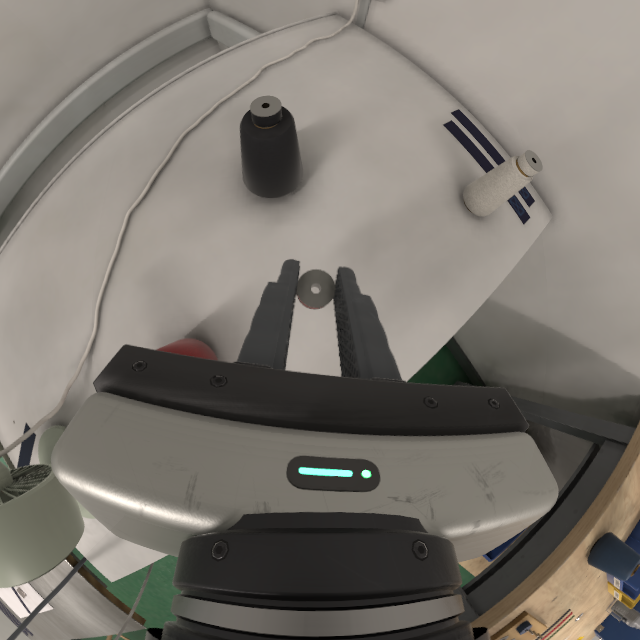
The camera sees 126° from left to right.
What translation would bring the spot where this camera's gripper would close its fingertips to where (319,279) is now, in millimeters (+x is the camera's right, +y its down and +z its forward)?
(2, 1, -7)

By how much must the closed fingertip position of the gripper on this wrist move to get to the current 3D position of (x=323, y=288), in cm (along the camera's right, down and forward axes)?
(0.5, 0.8, -0.7)

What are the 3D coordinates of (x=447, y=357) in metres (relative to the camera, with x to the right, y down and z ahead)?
(0.546, 0.161, 1.155)

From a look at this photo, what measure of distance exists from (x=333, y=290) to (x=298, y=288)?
0.024m

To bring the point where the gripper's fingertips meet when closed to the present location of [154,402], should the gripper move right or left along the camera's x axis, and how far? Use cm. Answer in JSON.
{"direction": "left", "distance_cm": 3.9}

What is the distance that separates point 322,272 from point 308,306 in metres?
0.026

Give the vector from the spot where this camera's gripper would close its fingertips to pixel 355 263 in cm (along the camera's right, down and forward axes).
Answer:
(4.3, -3.6, 12.3)

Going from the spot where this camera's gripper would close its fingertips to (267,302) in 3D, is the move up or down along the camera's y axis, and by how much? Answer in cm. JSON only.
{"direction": "down", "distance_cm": 2.1}

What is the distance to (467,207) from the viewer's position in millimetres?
338

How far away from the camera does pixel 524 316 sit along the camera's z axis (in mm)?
613

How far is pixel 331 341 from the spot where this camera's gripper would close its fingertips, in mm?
129

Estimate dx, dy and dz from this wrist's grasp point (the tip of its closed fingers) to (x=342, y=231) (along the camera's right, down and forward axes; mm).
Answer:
(29, -74, 123)

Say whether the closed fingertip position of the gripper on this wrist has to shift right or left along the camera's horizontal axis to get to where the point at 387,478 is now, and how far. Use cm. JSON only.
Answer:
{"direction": "right", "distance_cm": 1.6}

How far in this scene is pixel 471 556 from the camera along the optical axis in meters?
0.062

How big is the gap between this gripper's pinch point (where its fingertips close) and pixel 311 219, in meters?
0.150

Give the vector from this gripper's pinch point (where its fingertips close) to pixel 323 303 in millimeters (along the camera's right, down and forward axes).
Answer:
(5, 18, -7)

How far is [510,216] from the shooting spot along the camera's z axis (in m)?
0.354

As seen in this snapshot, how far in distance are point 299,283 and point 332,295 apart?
24 millimetres

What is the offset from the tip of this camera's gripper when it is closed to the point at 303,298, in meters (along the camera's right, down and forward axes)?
(-0.009, 0.015, -0.008)

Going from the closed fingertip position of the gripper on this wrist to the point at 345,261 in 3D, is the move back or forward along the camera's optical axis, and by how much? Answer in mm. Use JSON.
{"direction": "forward", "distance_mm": 122}
